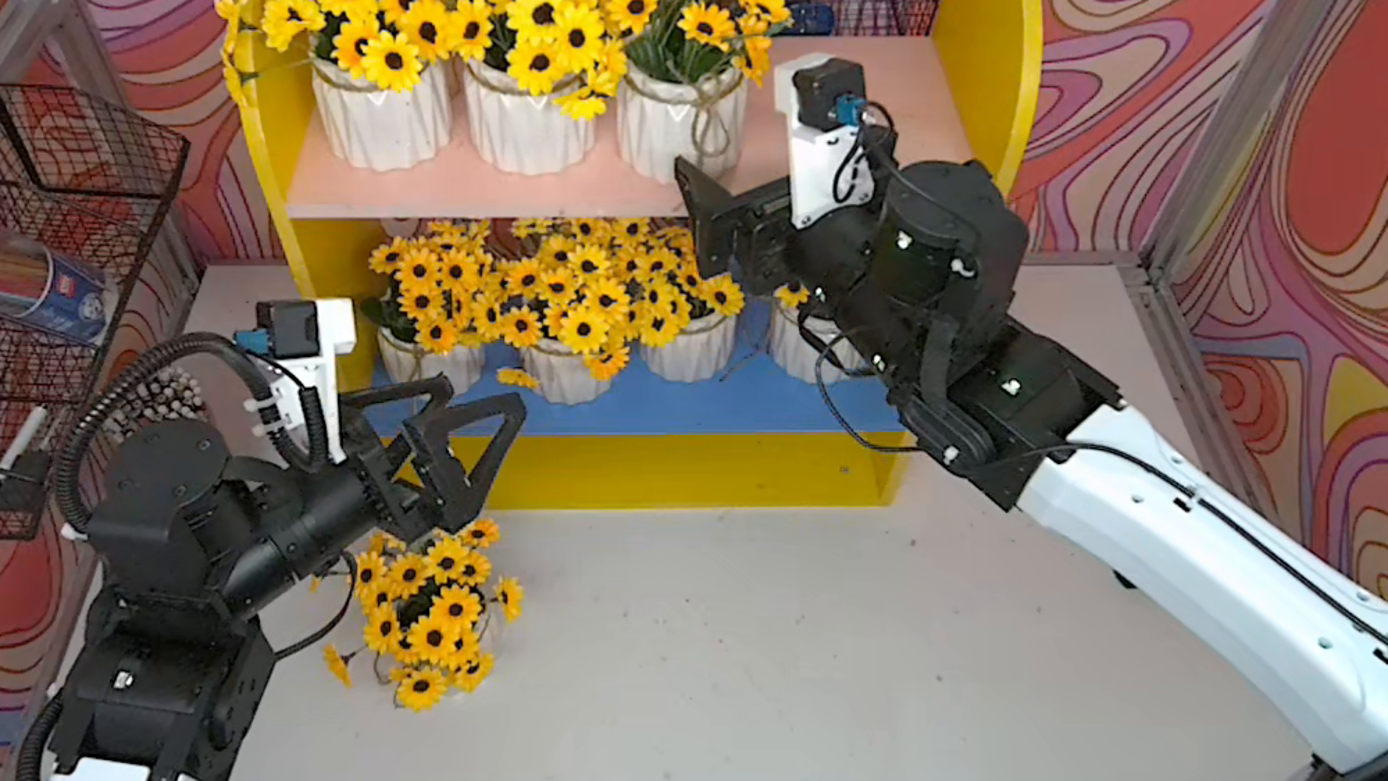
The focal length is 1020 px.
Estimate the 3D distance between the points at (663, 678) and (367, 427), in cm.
43.2
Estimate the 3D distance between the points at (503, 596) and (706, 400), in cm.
25.2
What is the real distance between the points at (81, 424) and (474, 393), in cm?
50.3
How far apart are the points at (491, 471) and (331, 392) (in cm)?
9.9
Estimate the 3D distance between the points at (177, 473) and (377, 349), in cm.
42.4
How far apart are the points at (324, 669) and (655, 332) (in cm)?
37.0
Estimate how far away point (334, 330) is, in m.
0.568
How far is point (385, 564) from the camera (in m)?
0.801
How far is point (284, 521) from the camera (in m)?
0.543
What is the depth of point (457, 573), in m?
0.801
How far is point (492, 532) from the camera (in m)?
0.856
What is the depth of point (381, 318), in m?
0.870
